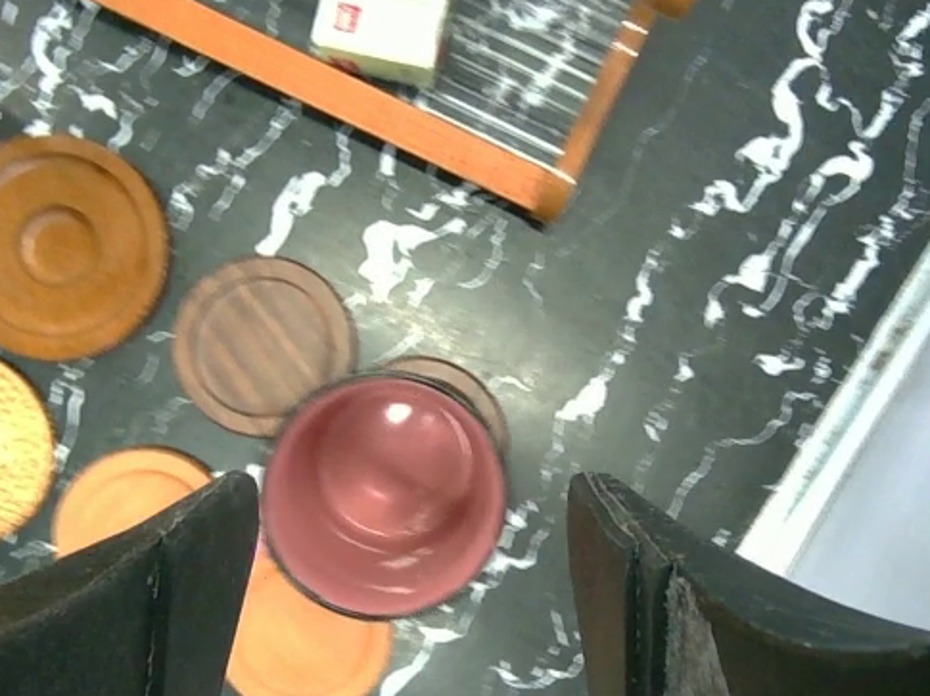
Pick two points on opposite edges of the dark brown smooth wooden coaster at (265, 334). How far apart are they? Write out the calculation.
Physical span ≈ 8.7 cm
Edge pixels: (190, 395), (327, 283)
Span in pixels = sqrt((327 - 190)^2 + (395 - 283)^2) = 177 px
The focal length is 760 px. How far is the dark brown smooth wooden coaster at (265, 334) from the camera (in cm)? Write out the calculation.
Depth = focal length * physical span / span in pixels = 760 * 8.7 / 177 = 37.4 cm
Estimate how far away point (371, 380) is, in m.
0.264
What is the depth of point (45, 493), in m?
0.375
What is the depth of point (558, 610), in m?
0.389
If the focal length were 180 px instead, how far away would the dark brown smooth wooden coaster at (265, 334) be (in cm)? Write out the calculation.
Depth = focal length * physical span / span in pixels = 180 * 8.7 / 177 = 8.8 cm
